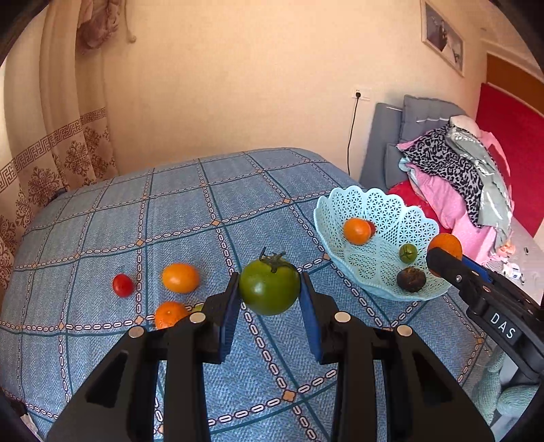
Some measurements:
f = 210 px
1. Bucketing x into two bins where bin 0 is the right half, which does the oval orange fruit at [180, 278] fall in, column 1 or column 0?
column 1
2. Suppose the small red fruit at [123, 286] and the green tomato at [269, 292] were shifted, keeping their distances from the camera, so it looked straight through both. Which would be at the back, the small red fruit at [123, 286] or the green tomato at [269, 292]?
the small red fruit
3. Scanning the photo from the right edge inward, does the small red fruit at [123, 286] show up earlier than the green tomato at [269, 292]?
no
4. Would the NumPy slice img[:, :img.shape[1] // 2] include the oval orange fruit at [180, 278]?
yes
